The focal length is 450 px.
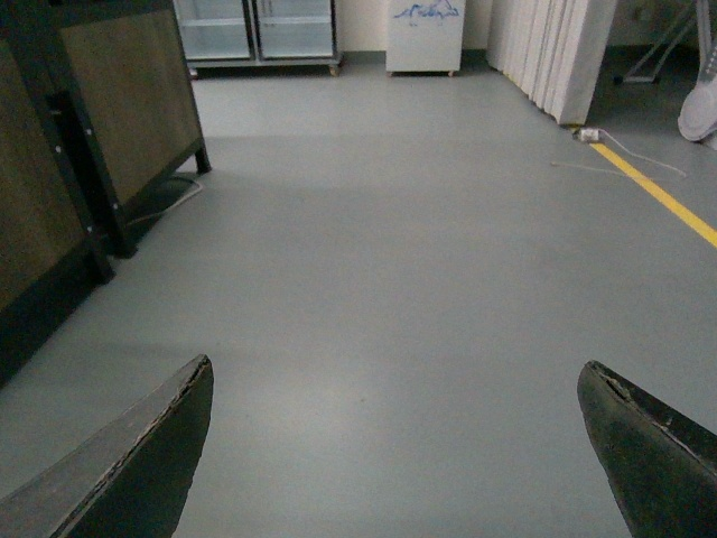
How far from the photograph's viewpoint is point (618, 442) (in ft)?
0.279

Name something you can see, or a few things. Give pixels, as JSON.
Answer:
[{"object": "floor", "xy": [392, 224]}]

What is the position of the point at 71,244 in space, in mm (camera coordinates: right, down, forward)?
(-678, -70, 1042)

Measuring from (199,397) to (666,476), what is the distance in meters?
0.086

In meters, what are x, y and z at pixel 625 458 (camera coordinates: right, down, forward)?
(0.050, 0.035, 0.084)

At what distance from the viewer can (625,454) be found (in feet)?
0.274

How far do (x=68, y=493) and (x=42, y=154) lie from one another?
1.131 m

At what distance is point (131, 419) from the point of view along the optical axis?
0.247 feet

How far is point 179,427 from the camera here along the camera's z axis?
3.23 inches

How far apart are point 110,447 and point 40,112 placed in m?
1.142

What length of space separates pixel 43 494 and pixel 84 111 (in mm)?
1241

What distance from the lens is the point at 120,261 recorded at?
47.62 inches

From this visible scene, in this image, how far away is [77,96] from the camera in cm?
104.1

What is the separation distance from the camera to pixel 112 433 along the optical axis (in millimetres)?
73

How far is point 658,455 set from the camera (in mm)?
76
